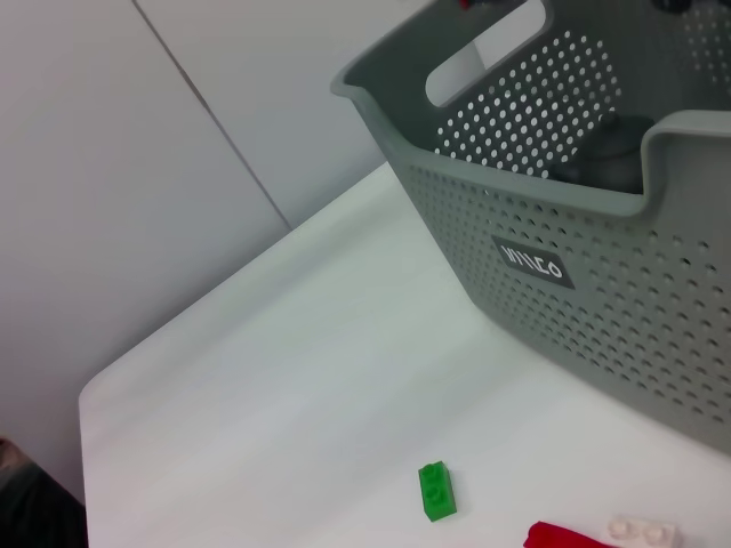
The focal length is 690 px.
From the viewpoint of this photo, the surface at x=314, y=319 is 62.5cm away.
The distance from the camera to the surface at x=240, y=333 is 67.6cm.
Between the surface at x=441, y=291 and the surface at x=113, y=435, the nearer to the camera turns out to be the surface at x=441, y=291.
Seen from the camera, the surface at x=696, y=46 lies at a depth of 48.9cm.
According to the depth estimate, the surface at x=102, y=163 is 73.1cm from the camera.
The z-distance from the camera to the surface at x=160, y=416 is 63.2cm.
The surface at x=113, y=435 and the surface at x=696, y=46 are 58.3cm apart.
